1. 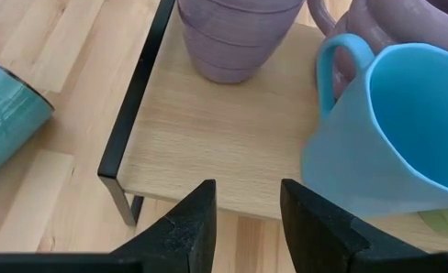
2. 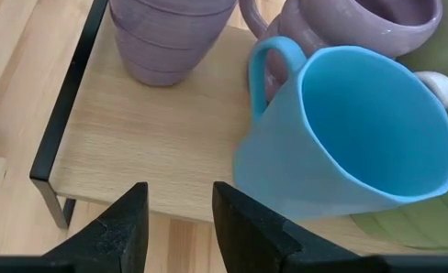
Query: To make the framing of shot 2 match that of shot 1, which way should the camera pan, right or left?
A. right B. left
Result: B. left
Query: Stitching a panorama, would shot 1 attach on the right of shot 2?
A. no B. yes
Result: A. no
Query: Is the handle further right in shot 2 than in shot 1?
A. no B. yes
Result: A. no
